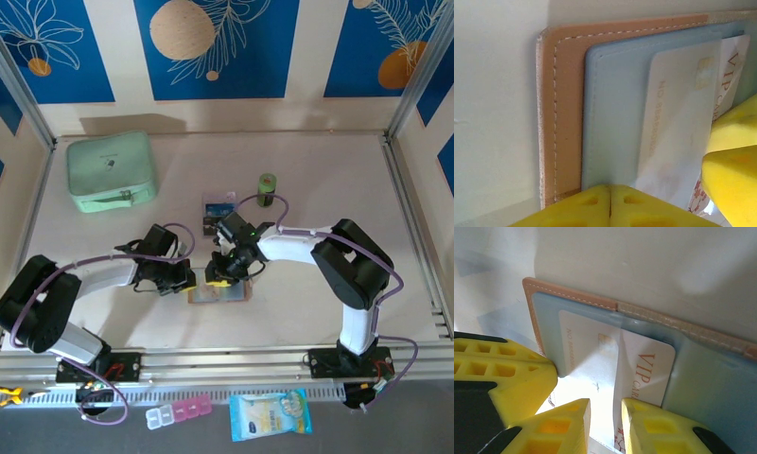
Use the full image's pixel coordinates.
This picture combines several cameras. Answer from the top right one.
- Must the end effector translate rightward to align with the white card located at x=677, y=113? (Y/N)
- Y
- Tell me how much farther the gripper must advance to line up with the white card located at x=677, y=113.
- Around 1.8cm
